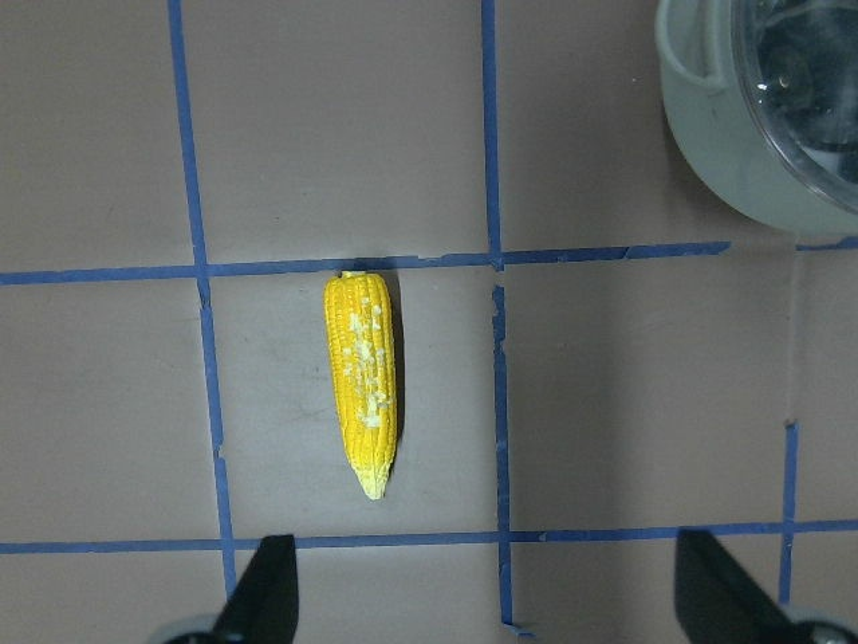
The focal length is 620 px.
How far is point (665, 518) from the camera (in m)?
0.523
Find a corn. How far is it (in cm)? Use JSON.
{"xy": [358, 322], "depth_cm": 45.6}
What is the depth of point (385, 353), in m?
0.468
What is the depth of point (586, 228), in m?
0.488
